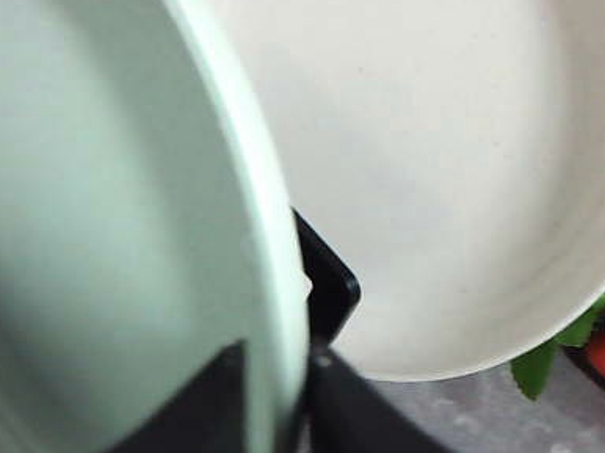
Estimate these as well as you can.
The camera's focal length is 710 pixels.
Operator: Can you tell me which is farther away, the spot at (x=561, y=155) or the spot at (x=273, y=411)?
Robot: the spot at (x=561, y=155)
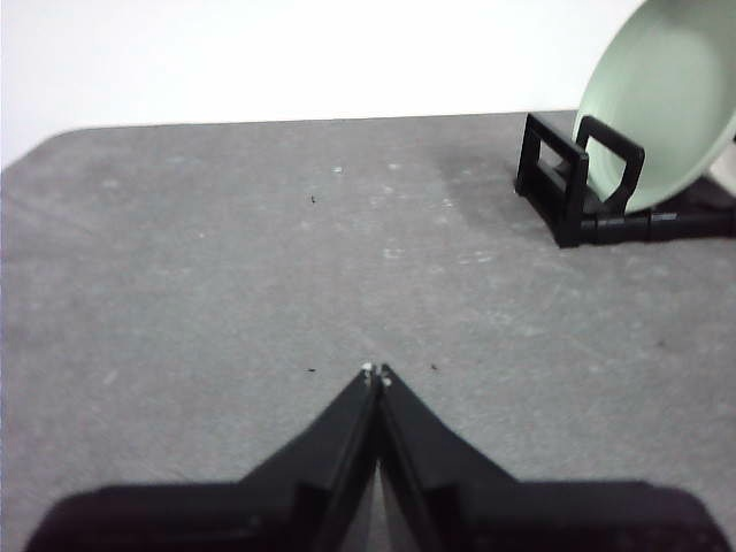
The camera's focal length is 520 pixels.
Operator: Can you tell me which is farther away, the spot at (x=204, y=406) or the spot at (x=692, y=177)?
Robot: the spot at (x=692, y=177)
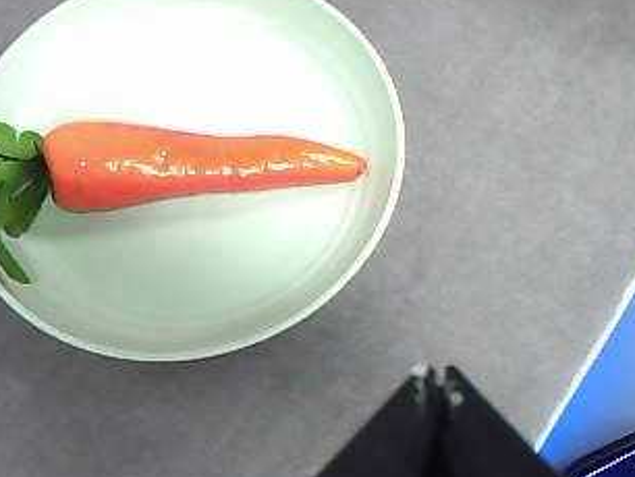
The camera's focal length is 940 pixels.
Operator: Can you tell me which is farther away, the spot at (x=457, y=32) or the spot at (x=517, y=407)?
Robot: the spot at (x=457, y=32)
